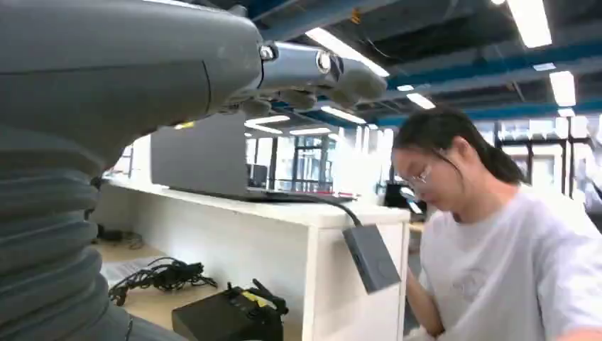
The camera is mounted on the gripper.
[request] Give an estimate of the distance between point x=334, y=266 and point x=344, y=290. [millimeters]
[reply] 39 millimeters
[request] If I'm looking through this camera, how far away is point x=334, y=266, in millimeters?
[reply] 346 millimeters
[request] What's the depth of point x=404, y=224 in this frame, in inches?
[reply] 17.4 inches
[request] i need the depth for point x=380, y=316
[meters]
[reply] 0.416 meters
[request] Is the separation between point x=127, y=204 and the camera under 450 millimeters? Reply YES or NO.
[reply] NO
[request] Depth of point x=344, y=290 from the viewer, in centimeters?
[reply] 36.1 centimeters
